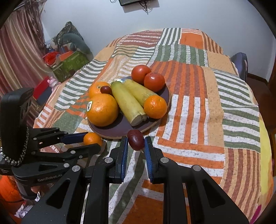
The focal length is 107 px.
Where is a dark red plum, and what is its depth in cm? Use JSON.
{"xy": [135, 139], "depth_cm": 11.4}
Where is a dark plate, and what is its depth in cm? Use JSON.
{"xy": [165, 93], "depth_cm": 21.0}
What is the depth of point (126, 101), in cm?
18.6
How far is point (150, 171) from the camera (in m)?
0.070
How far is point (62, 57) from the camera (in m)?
1.052
